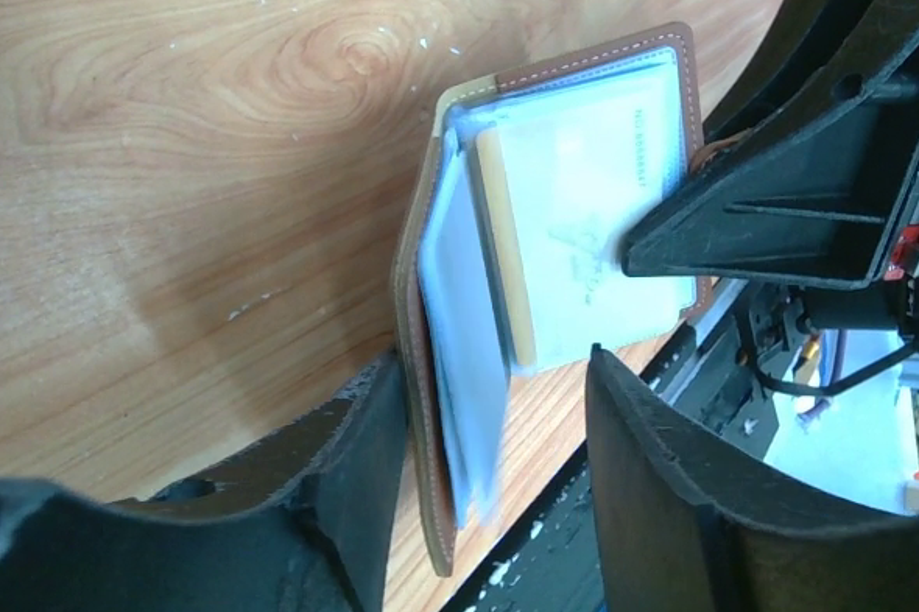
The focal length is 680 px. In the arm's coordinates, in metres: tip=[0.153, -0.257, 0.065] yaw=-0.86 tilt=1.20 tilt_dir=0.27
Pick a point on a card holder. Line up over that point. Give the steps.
Card holder: pixel (563, 70)
Going straight down, the gripper lands at: (465, 362)
Offset right in the picture ≈ 0.029 m
Offset up in the picture ≈ 0.078 m
Picture right, in the arm's axes = (cos(yaw), sin(yaw)) = (cos(-0.86), sin(-0.86)) = (0.652, -0.758)
Picture up, in the arm's axes = (-sin(yaw), cos(yaw)) = (0.758, 0.652)
Move = offset right × picture right + offset up × picture up = 0.029 × (0.652, -0.758) + 0.078 × (0.758, 0.652) = (0.078, 0.029) m
New position = tip + move = (0.153, -0.257) + (0.078, 0.029) = (0.231, -0.228) m
Length of the move = √(0.078² + 0.029²) = 0.083 m
Lined up to begin with (within 0.02 m)? 0.083 ≥ 0.02, so no
